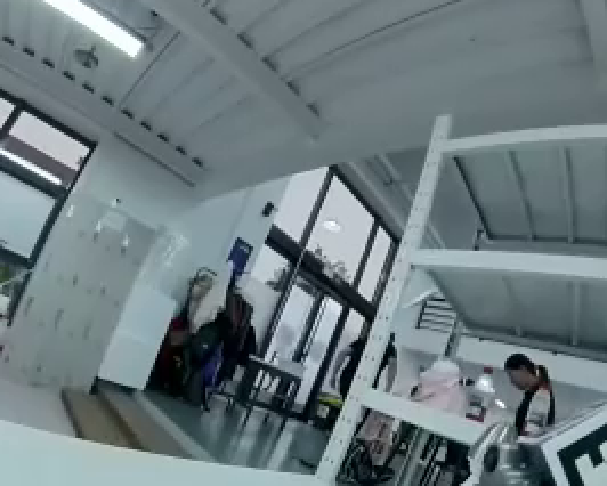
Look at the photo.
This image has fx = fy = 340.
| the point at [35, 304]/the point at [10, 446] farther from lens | the point at [35, 304] |
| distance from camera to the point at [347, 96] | 2.6 meters |
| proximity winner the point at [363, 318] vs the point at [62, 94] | the point at [62, 94] |
